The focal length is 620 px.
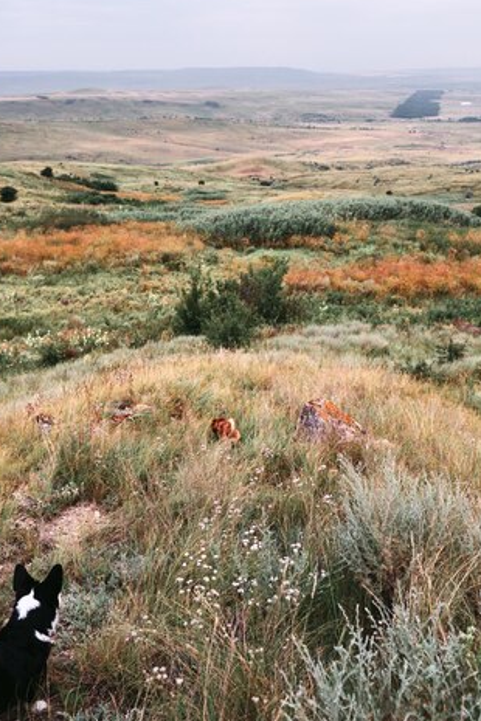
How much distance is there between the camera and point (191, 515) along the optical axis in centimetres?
376

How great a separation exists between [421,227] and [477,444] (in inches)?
1016

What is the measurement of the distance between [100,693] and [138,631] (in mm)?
272

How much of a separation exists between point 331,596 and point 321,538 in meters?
0.52

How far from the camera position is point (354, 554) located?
3016 mm

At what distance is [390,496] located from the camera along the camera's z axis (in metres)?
3.25

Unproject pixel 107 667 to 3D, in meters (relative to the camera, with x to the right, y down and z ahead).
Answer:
(-0.55, 1.28, 2.52)

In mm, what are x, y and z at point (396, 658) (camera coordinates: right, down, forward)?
(486, 929, 1880)

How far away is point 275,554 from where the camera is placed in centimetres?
316

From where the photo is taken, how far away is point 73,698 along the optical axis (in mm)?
2423

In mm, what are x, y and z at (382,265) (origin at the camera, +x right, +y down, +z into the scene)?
(4654, -3091, 20317)

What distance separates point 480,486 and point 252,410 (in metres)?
2.44

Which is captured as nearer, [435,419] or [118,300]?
[435,419]

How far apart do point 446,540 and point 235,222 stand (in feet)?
83.5

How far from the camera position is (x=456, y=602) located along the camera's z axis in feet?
8.50

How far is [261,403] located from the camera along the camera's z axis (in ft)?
21.0

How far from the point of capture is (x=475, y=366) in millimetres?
9532

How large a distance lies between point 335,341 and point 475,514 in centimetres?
803

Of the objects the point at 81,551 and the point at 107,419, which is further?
the point at 107,419

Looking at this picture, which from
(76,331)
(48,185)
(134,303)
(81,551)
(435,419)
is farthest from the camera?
(48,185)

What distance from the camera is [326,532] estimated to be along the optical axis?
11.2 feet

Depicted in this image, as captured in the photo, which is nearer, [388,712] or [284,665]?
[388,712]

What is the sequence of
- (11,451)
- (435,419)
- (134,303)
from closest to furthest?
(11,451)
(435,419)
(134,303)
